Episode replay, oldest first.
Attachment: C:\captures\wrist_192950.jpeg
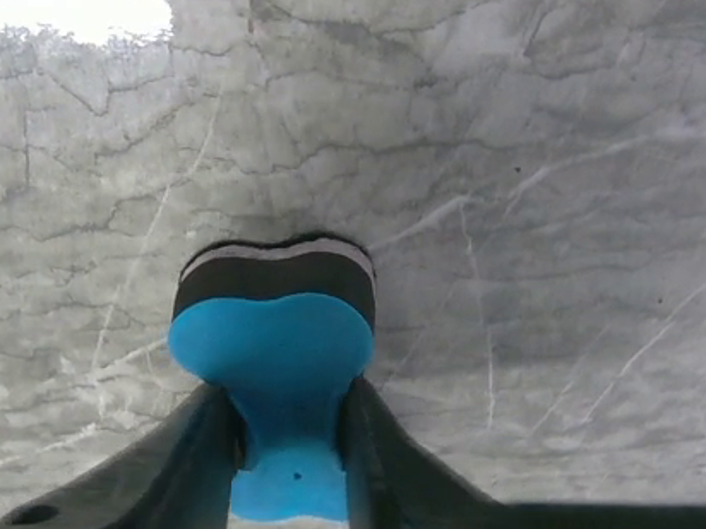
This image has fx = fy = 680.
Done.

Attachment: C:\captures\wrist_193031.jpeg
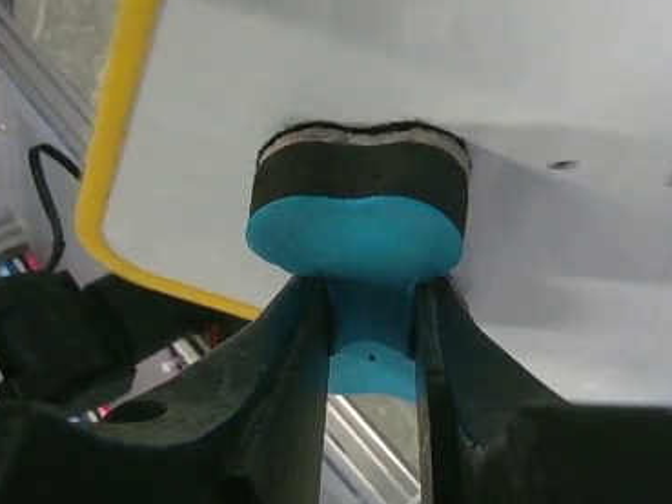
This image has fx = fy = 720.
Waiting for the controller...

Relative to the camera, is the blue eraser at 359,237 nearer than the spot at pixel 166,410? no
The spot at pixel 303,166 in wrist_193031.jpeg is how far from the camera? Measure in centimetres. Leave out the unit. 11.9
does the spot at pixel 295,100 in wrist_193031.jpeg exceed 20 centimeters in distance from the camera no
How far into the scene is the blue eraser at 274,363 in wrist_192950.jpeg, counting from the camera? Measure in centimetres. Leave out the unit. 12.3
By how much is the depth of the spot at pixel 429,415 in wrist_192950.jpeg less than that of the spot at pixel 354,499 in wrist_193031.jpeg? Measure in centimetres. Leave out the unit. 32.1
